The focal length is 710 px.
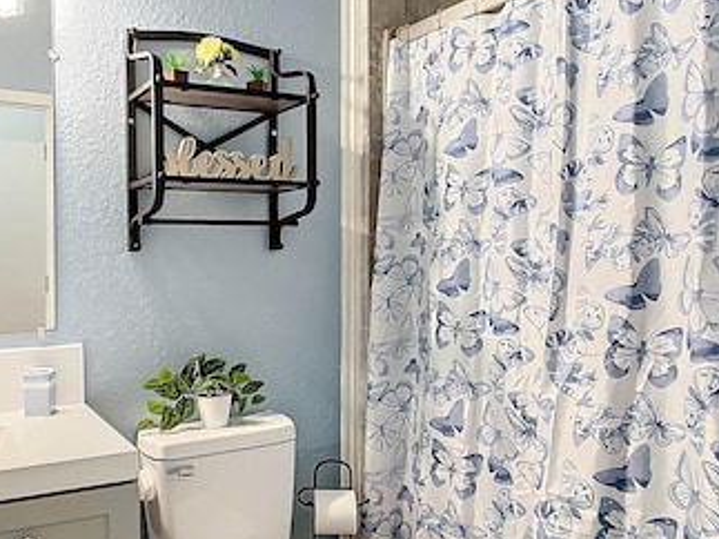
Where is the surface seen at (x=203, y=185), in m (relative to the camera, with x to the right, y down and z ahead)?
(-0.43, -0.23, 1.89)

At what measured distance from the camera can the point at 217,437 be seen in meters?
1.78

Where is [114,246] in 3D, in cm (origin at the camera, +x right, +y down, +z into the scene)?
(-65, -6, 182)

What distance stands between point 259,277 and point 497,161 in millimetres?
743

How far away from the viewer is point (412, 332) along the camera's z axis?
2161 millimetres

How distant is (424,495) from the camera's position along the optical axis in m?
2.07

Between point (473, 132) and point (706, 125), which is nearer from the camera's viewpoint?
point (706, 125)

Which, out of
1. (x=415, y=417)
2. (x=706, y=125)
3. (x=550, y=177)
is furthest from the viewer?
(x=415, y=417)

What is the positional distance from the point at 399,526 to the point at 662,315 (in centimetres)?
109

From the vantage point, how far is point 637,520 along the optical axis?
150 centimetres

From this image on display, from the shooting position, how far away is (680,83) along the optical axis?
56.5 inches

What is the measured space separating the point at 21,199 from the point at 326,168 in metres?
0.90

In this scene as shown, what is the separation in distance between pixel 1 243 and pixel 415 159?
45.7 inches

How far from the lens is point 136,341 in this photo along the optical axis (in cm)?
187

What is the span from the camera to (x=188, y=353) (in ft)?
6.40

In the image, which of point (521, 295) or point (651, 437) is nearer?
point (651, 437)

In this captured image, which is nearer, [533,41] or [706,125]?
[706,125]

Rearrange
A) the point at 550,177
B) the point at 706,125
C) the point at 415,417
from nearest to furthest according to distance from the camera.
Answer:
the point at 706,125
the point at 550,177
the point at 415,417

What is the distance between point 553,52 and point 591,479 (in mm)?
909

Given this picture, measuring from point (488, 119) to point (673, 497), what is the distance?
0.93m

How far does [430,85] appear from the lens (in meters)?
2.04

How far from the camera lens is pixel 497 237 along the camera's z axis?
1.80m

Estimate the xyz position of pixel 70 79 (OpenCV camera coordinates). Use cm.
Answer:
(-74, -49, 173)
